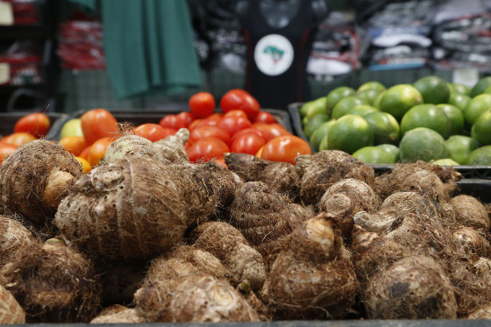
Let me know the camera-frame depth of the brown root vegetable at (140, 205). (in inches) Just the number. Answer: 23.3
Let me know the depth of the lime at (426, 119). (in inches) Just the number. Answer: 36.3
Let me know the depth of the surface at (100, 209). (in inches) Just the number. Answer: 23.4
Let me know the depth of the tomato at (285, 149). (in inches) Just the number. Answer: 33.5
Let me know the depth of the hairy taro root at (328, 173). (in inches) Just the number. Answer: 29.0
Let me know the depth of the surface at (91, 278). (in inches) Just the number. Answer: 23.7
